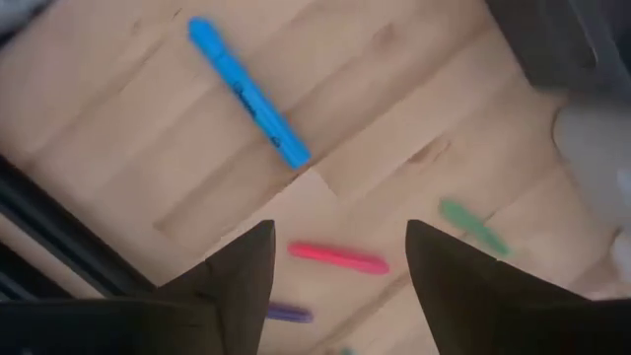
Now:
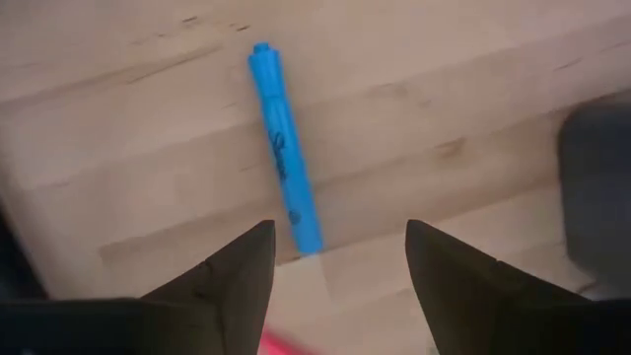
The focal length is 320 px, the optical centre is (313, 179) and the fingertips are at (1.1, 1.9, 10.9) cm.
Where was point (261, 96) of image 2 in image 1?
[210, 59]
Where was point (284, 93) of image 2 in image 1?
[226, 49]
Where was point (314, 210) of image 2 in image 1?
[291, 131]
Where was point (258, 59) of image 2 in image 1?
[196, 32]
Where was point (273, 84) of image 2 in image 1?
[215, 46]
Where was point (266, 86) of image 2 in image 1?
[211, 50]
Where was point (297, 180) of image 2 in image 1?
[266, 113]
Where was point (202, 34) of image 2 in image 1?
[147, 35]
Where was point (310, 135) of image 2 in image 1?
[264, 75]
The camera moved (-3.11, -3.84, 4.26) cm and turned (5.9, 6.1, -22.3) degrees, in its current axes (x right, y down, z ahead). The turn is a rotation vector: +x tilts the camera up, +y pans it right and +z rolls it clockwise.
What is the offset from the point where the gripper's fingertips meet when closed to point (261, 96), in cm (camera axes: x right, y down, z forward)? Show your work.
Match in image 1: (210, 59)
Lens distortion: small
Without the rotation = (210, 59) rotated by (-5.9, -6.1, 22.3) degrees = (224, 55)
Shift in y = 55 - 96 = -41 px
Pixels from centre = 55 - 179 = -124 px
Depth = (focal length * move down - pixels from centre * move ahead) / shift = (320 * (-3.84) - (-124) * 4.26) / (-41) = (-1228.8 - (-528.24)) / (-41) = -700.56 / (-41) = 17.1 cm
Right of the camera = (x - centre x) * depth / focal length = (261 - 313) * 17.1 / 320 = -2.8 cm
Down from the camera = (y - centre y) * depth / focal length = (96 - 179) * 17.1 / 320 = -4.4 cm
From the fingertips = (right, down, depth) - fingertips = (-2.8, -4.4, 17.1) - (1.1, 1.9, 10.9) = (-3.9, -6.3, 6.2) cm
Between the fingers? no
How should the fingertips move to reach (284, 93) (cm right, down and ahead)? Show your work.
Match in image 1: (226, 49)
Lens distortion: small
Without the rotation = (226, 49) rotated by (-5.9, -6.1, 22.3) degrees = (243, 53)
Shift in x = 243 - 284 = -41 px
Pixels from centre = 243 - 313 = -70 px
Depth = (focal length * move right - pixels from centre * move ahead) / shift = (320 * (-3.11) - (-70) * 4.26) / (-41) = (-995.2 - (-298.2)) / (-41) = -697 / (-41) = 17.0 cm
Right of the camera = (x - centre x) * depth / focal length = (284 - 313) * 17.0 / 320 = -1.5 cm
Down from the camera = (y - centre y) * depth / focal length = (93 - 179) * 17.0 / 320 = -4.6 cm
From the fingertips = (right, down, depth) - fingertips = (-1.5, -4.6, 17.0) - (1.1, 1.9, 10.9) = (-2.6, -6.5, 6.1) cm
Between the fingers? no
